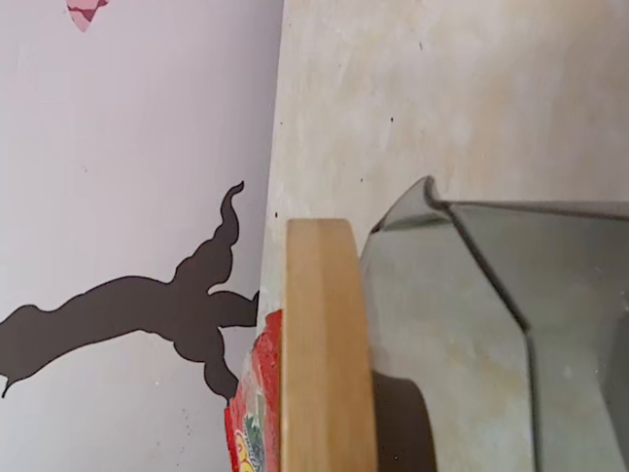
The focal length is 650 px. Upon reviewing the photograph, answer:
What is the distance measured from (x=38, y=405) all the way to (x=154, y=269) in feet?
0.520

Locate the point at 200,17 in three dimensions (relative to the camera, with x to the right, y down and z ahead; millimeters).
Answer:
(-107, -192, 610)

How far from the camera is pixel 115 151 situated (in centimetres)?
60.6

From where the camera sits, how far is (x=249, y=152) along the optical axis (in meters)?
0.645

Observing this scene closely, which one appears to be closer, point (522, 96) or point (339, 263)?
point (339, 263)

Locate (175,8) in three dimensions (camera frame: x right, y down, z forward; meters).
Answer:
(-0.129, -0.197, 0.602)

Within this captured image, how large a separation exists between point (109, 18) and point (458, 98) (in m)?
0.401

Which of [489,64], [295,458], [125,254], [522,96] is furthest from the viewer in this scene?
[125,254]

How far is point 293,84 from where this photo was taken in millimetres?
531

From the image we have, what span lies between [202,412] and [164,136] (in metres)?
0.263

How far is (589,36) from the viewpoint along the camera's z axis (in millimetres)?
219

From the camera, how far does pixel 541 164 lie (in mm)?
240

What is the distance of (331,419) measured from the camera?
8.4 centimetres

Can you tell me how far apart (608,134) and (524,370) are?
0.138 metres

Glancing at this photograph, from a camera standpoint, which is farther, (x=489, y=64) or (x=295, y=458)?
(x=489, y=64)

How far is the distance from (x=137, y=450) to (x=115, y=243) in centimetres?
19.7

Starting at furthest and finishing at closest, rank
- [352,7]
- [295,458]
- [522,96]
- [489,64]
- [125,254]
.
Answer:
[125,254] → [352,7] → [489,64] → [522,96] → [295,458]

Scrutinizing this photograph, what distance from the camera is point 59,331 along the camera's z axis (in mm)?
616

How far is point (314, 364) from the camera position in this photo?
0.288ft

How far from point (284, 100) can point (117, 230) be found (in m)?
0.201

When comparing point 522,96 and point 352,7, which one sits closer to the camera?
point 522,96

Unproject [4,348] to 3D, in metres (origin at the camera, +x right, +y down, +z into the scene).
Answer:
(-0.282, 0.095, 0.602)

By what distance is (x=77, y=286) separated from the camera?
615mm
